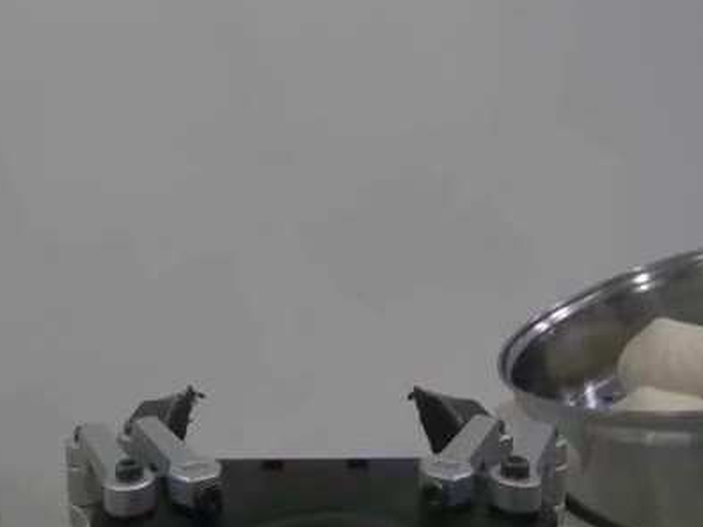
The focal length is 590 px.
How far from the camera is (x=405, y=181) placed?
2.201ft

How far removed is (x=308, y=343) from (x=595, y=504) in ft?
1.289

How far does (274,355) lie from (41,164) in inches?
13.78

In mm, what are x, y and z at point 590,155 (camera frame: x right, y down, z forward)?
(258, -119, 678)

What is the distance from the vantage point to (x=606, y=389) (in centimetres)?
46.8

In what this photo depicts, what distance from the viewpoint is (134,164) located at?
0.643m

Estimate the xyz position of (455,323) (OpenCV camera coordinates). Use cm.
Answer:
(11.6, 6.9, 69.2)

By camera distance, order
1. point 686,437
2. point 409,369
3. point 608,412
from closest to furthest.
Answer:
point 686,437, point 608,412, point 409,369

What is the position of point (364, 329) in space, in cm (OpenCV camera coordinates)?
(1.3, 7.6, 68.5)

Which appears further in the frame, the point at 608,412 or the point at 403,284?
the point at 403,284

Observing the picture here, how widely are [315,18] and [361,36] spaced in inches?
2.15

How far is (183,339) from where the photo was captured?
2.197 ft

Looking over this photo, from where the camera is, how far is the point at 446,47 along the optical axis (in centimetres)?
65.9

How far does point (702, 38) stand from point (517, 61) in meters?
0.192

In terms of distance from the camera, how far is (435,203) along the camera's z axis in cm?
67.6

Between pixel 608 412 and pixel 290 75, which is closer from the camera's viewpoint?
pixel 608 412

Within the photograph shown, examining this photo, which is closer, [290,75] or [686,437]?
[686,437]

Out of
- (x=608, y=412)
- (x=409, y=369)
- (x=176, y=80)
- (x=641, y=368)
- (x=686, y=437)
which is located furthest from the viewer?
(x=409, y=369)

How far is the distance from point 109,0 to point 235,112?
188mm

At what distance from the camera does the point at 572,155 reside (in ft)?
2.223

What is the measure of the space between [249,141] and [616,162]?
1.329 feet

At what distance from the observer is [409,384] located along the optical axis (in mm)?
696

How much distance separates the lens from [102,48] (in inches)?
24.69
